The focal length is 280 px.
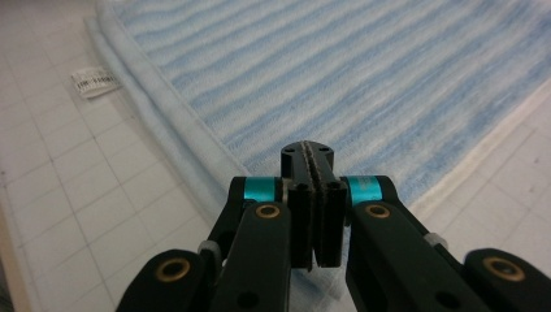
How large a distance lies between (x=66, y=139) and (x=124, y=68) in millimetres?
61

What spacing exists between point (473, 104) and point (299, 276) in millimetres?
141

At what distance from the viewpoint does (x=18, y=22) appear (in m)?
0.223

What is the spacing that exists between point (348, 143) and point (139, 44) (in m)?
0.163

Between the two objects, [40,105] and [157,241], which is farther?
[40,105]

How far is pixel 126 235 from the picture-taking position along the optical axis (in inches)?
5.07

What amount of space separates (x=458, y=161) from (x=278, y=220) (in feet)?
0.403

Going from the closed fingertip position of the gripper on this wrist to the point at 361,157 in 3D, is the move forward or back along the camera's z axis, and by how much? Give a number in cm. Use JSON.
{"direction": "forward", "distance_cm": 3.4}

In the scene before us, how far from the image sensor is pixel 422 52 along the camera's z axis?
0.618 feet

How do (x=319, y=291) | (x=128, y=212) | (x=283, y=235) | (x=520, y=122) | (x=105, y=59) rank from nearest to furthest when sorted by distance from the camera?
(x=283, y=235) < (x=319, y=291) < (x=128, y=212) < (x=520, y=122) < (x=105, y=59)

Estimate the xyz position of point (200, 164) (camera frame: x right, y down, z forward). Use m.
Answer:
(-0.039, 0.005, 0.148)

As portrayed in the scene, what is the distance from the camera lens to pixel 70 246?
0.417 feet

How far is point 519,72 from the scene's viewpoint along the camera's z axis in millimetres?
177

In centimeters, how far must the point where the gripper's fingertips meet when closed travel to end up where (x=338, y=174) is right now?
3.7

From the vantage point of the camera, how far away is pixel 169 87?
178 mm

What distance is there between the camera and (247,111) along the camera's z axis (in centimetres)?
16.5

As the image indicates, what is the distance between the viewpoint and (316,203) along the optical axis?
0.267 ft

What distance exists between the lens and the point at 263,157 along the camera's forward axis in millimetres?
148

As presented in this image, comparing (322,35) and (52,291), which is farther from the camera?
(322,35)

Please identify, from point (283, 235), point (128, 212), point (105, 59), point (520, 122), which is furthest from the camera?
point (105, 59)

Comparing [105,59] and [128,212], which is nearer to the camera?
[128,212]

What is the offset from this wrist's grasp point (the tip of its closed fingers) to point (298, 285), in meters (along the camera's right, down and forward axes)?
(0.001, 0.047, 0.003)

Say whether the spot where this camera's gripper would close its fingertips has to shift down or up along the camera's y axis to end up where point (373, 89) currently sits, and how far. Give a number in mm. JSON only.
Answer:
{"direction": "up", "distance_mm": 47}

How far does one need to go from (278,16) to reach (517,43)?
0.548ft

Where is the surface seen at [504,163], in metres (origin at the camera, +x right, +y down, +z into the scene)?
(0.118, 0.004, 0.143)

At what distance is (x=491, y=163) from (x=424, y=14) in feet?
0.425

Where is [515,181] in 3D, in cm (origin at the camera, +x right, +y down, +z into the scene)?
(11.8, 1.3, 13.8)
